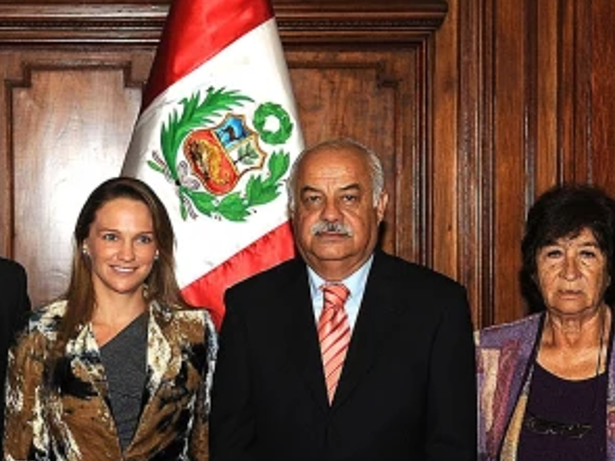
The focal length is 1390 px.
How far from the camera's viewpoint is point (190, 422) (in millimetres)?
3101

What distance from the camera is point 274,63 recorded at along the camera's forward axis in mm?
4225

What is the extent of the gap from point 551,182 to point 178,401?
75.1 inches

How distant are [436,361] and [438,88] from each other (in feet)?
5.39

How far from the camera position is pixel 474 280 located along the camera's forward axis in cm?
456

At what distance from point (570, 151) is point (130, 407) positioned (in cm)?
203

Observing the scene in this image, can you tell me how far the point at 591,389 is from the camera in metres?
3.09

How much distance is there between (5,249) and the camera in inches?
177

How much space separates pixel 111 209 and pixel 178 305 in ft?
0.89

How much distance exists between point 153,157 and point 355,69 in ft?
2.65

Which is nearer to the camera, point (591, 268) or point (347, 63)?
point (591, 268)

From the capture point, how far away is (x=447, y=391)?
3.11 meters

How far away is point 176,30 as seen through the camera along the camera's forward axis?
4225 mm

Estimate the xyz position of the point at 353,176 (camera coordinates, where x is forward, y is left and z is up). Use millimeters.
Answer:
(3137, -101, 122)

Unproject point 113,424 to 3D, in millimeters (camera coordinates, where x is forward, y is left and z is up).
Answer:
(3012, 422, -422)

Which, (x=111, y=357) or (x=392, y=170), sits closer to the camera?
(x=111, y=357)

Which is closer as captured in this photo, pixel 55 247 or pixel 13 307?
pixel 13 307

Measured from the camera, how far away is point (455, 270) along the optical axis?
4.59 m

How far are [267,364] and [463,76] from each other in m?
1.75

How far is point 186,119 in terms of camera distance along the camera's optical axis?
13.6 feet

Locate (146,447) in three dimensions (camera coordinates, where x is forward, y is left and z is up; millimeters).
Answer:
(3020, 350, -471)
